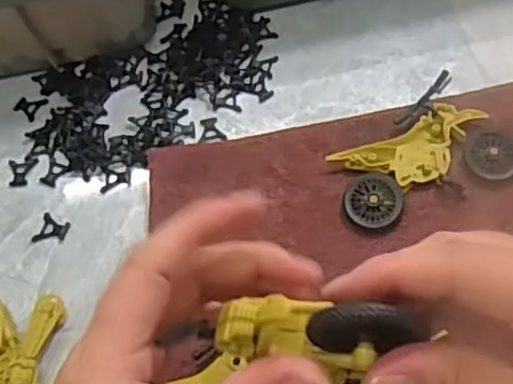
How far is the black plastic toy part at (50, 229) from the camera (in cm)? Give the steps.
Edges: (48, 212), (32, 243)
Actual size: about 2.3 cm
Size in the image = sqrt((48 - 32)^2 + (243 - 212)^2) = 35 px
Focal length: about 660 px
Depth = focal length * actual size / size in the image = 660 * 2.3 / 35 = 43.4 cm
